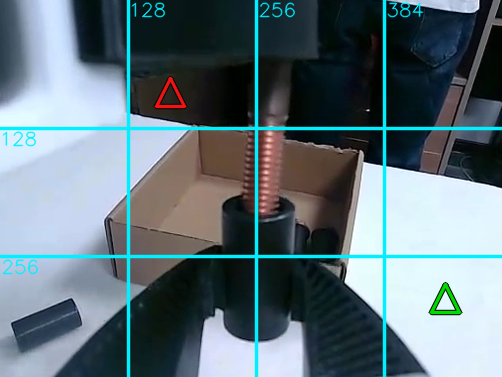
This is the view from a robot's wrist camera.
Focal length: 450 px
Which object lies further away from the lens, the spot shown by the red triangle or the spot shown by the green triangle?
the spot shown by the red triangle
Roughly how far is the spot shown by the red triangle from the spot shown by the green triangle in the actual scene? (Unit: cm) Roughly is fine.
116 centimeters
